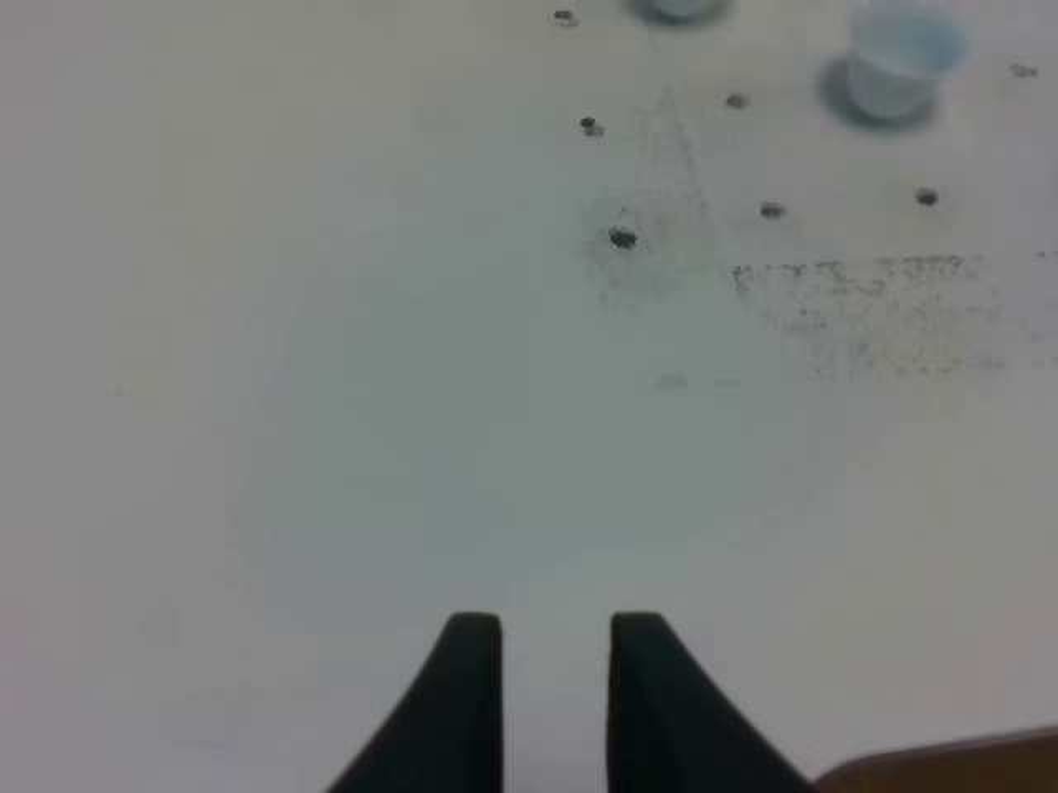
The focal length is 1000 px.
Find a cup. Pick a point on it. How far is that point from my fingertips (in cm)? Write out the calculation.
Where the fingertips would meet: pixel (565, 647), depth ≈ 12.4 cm
Cup: pixel (910, 42), depth ≈ 45.9 cm
Ahead = object depth − fingertip depth = 45.9 − 12.4 = 33.5 cm
Right of the fingertips ≈ 16.5 cm
Down from the fingertips ≈ -19.4 cm
Total distance = √(ahead² + right² + down²) = √(33.5² + 16.5² + (-19.4)²) = 42.1 cm
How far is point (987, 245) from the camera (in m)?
0.436
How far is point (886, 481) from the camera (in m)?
0.373
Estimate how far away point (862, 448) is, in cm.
38.0
